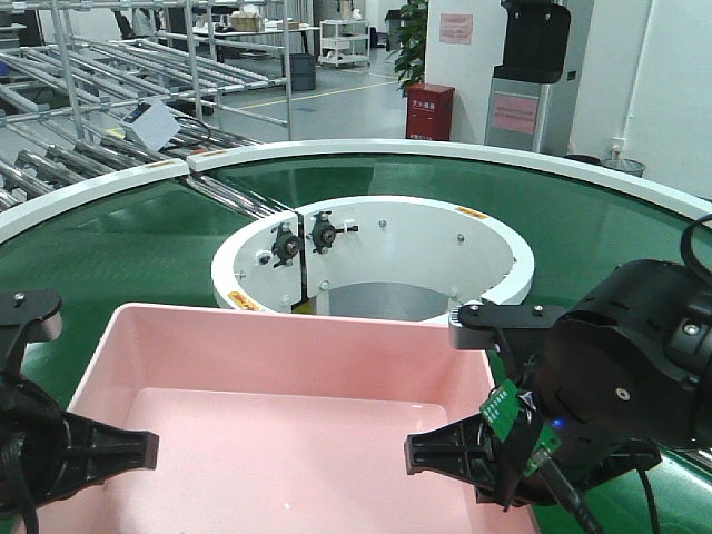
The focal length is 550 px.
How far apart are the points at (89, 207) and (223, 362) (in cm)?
109.1
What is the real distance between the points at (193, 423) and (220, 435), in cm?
2.9
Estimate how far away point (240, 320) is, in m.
0.484
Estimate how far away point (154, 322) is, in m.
0.482
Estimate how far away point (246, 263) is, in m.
1.143
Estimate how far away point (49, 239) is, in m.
1.233
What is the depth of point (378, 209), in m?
1.346
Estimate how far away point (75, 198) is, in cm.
139.4
